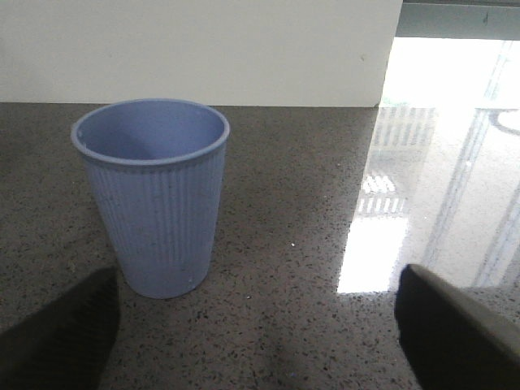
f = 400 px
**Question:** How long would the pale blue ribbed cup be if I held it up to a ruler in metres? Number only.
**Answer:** 0.120

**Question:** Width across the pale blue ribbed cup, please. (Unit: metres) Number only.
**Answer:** 0.071

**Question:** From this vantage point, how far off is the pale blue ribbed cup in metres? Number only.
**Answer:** 0.265

